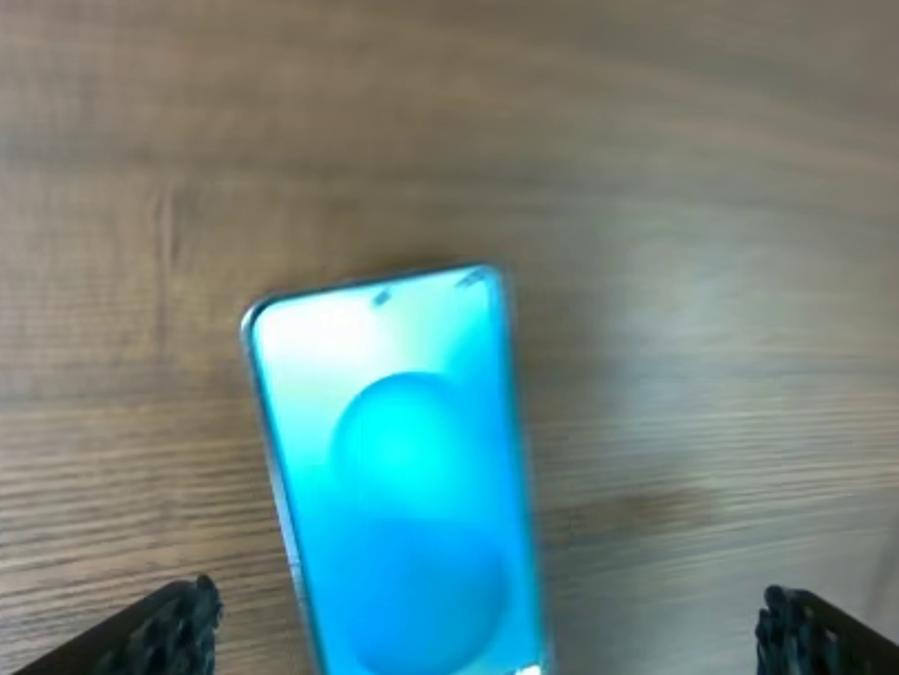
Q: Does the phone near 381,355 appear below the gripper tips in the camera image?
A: no
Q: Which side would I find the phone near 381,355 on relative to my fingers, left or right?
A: left
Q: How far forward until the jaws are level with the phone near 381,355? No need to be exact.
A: about 0.10m
